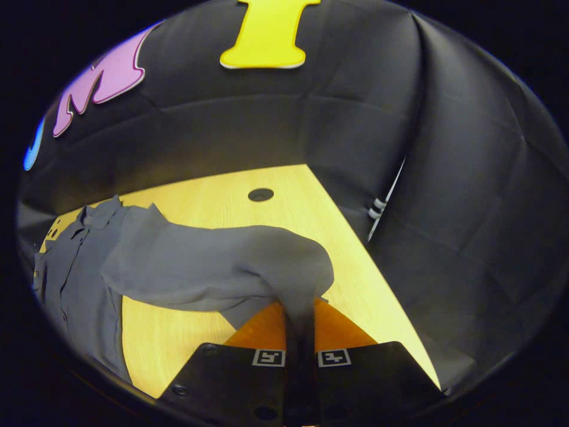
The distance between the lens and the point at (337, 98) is 355 millimeters.
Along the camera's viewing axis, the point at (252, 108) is 351 millimeters out.
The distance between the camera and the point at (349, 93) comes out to 344 millimeters.
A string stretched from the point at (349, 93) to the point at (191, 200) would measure 462 millimeters.
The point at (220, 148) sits 421 millimeters from the camera.
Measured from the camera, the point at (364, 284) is 212 millimeters away.
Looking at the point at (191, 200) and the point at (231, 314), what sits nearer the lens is the point at (231, 314).
